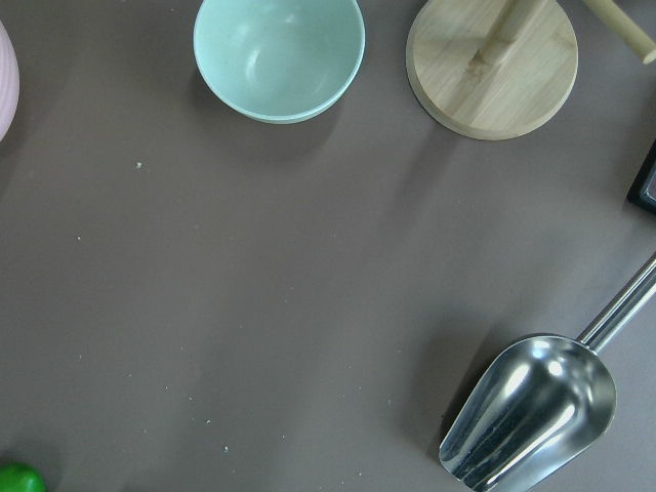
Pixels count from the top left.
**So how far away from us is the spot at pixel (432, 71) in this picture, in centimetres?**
41.4 cm

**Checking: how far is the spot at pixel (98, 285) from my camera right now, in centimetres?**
41.1 cm

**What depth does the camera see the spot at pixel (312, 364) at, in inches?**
15.9 in

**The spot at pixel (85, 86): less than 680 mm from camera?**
yep

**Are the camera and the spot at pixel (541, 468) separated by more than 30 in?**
nope

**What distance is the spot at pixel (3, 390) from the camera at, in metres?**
0.403 m

